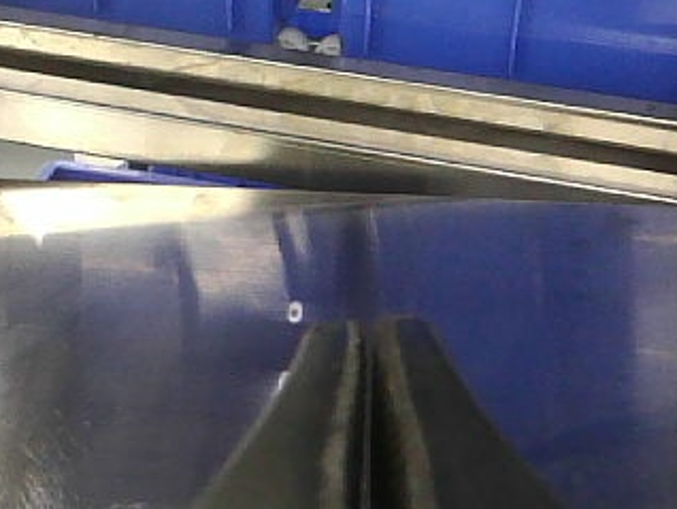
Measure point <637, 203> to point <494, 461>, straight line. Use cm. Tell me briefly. 57.5 centimeters
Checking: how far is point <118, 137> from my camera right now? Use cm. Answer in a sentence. Point <118, 137> sits about 70.8 centimeters away.
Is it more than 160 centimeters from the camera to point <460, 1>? no
